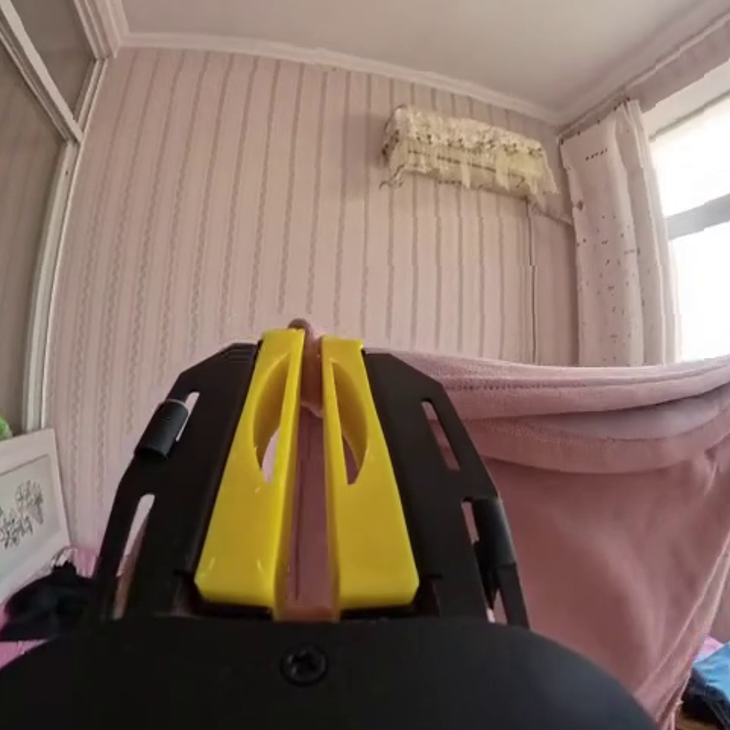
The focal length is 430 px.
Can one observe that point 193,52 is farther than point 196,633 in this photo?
Yes

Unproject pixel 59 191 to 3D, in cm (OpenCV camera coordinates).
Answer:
(-153.6, -85.8, 169.6)

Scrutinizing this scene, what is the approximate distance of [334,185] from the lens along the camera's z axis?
2254 mm

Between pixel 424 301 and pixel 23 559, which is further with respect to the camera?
pixel 424 301

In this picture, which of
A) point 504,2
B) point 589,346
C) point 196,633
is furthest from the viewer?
point 589,346

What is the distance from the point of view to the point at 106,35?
1.621 m

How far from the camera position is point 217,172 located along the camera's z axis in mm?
2040

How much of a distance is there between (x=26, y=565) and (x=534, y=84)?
4.011 m

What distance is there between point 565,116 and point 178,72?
2807mm

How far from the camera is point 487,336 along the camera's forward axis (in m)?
2.548

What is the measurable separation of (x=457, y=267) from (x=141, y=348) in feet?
5.972

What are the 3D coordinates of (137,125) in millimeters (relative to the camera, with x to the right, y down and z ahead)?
(-1228, -1300, 1885)

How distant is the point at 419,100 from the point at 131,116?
1.791m

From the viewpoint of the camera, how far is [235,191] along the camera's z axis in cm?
207.3

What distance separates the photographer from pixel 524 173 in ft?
8.219

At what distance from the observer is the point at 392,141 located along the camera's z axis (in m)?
2.265

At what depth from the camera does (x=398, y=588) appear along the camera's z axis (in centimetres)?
6.5

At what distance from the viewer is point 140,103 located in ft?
6.187

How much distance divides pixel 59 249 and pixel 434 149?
2139 mm

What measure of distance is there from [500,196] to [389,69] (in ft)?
3.631

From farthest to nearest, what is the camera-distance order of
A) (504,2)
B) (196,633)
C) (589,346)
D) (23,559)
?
(589,346) > (504,2) > (23,559) > (196,633)

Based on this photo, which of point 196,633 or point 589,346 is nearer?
point 196,633

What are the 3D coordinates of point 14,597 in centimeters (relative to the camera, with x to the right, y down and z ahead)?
(-132.5, 94.9, 117.2)
